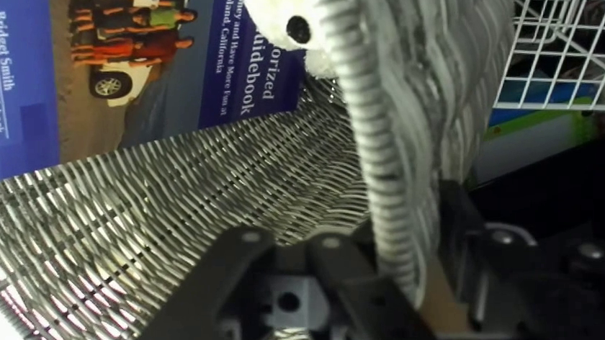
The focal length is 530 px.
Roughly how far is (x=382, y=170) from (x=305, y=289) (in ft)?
0.096

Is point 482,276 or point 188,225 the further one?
point 188,225

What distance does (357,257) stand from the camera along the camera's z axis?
11.7 centimetres

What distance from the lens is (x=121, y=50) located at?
0.770ft

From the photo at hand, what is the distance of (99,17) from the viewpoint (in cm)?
22.1

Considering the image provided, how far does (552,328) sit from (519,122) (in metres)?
0.996

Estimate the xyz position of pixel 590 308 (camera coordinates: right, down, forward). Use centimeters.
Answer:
(5.1, 2.5, 9.3)

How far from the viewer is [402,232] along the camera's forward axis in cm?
11.7

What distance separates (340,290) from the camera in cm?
10.2

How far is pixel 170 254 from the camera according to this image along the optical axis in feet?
0.890

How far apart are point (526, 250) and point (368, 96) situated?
0.174 feet

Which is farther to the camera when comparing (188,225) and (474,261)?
(188,225)

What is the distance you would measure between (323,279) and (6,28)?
0.165 metres

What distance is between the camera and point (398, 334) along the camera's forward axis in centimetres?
8.7

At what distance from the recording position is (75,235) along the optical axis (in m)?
0.254

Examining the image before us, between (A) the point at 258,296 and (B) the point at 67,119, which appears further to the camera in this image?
(B) the point at 67,119

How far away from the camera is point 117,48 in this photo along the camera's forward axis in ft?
0.766

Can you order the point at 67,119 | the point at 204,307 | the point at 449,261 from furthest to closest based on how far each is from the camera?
1. the point at 67,119
2. the point at 449,261
3. the point at 204,307

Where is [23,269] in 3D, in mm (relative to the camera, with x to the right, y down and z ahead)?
(-121, 43, 235)

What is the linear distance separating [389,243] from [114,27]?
164 mm

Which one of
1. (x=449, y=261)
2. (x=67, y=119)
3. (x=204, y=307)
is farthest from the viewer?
(x=67, y=119)

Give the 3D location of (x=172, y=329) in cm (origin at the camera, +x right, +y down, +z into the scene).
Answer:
(-2.3, 2.9, 9.6)

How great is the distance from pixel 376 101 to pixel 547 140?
3.243ft
